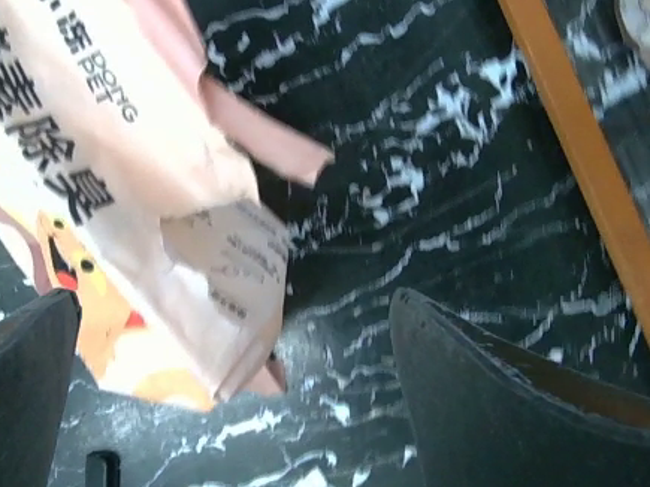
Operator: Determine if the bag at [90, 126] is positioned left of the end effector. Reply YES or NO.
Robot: YES.
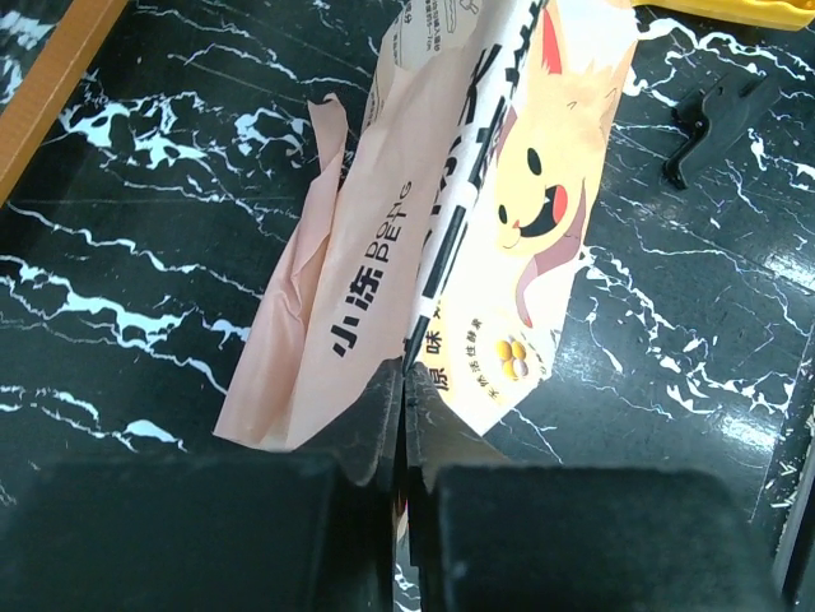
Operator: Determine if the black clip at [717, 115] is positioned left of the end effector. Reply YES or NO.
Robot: NO.
